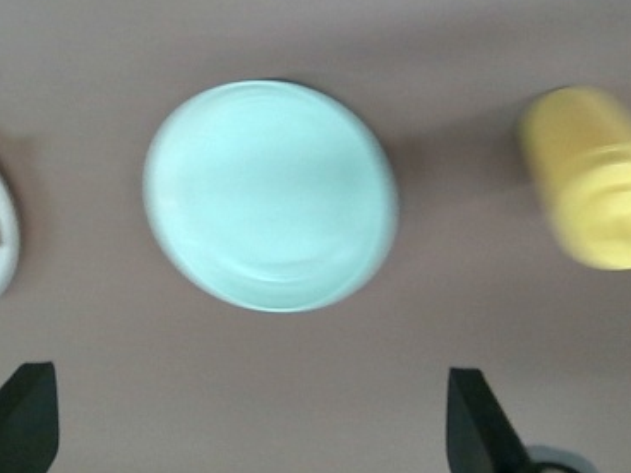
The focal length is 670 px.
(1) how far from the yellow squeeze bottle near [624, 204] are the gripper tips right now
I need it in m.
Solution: 0.238 meters.
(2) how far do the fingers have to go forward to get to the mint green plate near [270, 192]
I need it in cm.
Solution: 38.5 centimeters.
